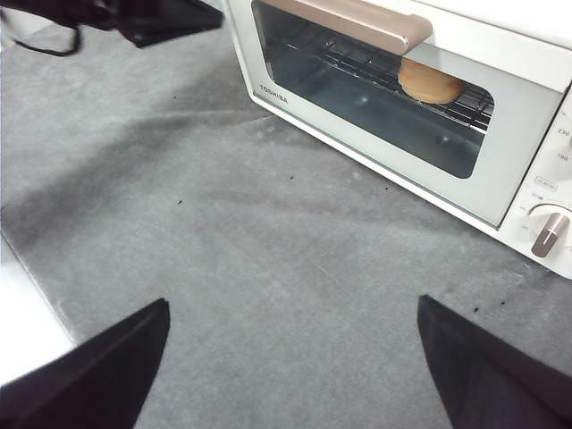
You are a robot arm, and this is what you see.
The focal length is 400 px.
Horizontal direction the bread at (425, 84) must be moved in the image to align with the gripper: left.
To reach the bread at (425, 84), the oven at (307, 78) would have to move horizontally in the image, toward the right.
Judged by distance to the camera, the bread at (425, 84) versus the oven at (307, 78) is closer.
